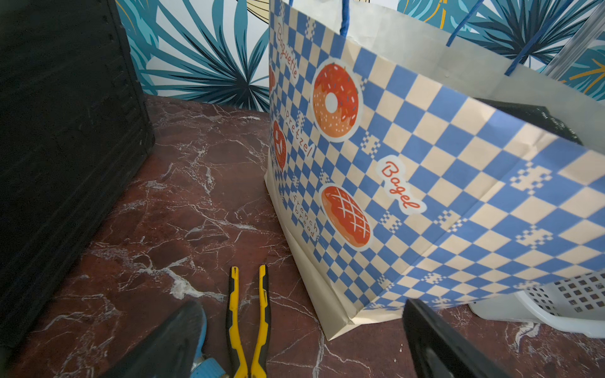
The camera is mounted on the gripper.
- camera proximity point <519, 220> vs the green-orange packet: Not in this picture
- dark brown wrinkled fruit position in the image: Not in the image
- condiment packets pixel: Not in frame
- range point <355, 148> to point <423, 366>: 10.3 cm
